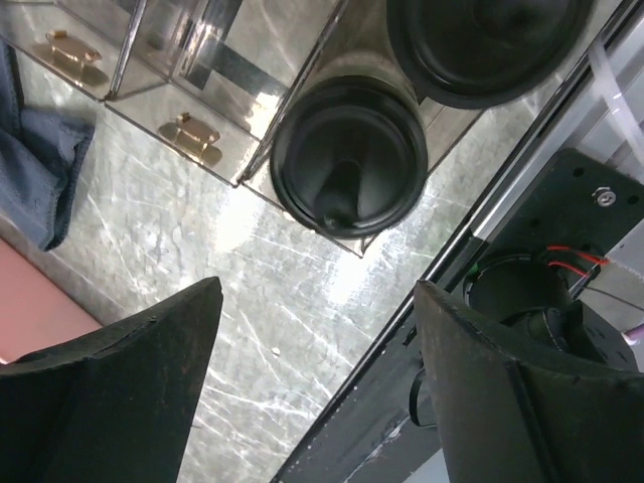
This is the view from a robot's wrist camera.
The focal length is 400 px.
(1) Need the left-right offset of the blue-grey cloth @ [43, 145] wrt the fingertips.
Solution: Estimate: 20.2 centimeters to the left.
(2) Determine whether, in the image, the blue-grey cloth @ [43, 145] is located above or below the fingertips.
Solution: In the image, the blue-grey cloth @ [43, 145] is above the fingertips.
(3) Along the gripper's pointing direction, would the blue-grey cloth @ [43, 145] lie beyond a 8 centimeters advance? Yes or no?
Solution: Yes
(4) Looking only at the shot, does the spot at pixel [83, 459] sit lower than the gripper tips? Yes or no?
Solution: Yes.
